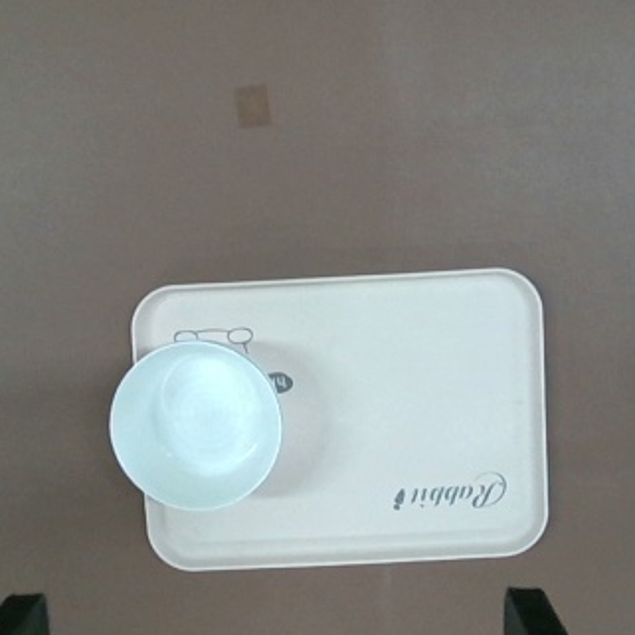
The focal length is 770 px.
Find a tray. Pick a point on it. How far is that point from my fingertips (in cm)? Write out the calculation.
Where the fingertips would meet: pixel (280, 605), depth ≈ 16.4 cm
Tray: pixel (471, 406), depth ≈ 58.0 cm
Ahead = object depth - fingertip depth = 58.0 - 16.4 = 41.6 cm
Right of the fingertips ≈ 11.8 cm
Down from the fingertips ≈ 0.7 cm
Total distance = √(ahead² + right² + down²) = √(41.6² + 11.8² + 0.7²) = 43.2 cm
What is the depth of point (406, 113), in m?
0.56
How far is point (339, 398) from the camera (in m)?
0.58
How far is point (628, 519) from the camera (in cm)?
58.8
